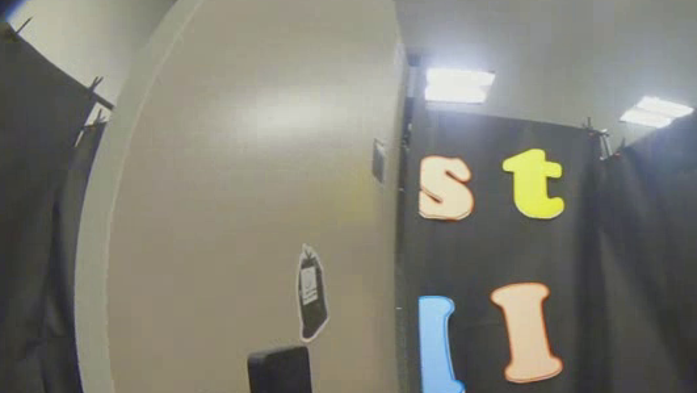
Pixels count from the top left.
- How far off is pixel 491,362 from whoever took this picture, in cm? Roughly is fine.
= 99
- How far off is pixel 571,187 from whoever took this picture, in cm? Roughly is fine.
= 121
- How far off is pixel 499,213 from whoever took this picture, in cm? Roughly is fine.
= 119
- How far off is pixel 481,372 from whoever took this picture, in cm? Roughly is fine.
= 98
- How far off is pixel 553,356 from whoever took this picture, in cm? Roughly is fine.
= 97
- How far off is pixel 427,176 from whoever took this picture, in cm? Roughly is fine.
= 126
